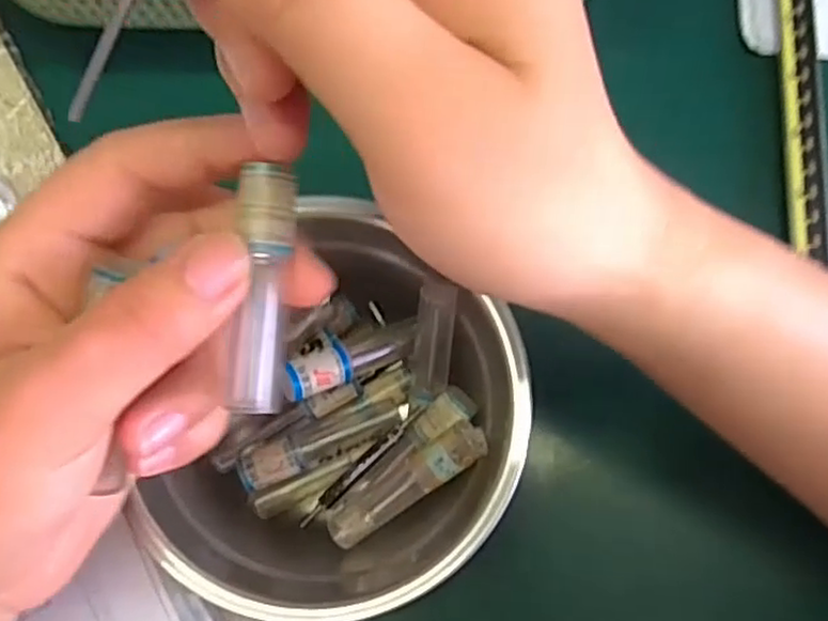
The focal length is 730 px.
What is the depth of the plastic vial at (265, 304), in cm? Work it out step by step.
Edge pixels: (269, 162), (255, 415)
Physical size: about 5.8 cm
Size in pixels = sqrt((269 - 255)^2 + (415 - 162)^2) = 253 px
Distance = focal length * physical size / size in pixels = 730 * 5.8 / 253 = 16.7 cm
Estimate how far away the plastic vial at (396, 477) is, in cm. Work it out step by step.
Edge pixels: (329, 536), (482, 430)
Physical size: about 6.2 cm
Size in pixels = sqrt((482 - 329)^2 + (536 - 430)^2) = 186 px
Distance = focal length * physical size / size in pixels = 730 * 6.2 / 186 = 24.3 cm
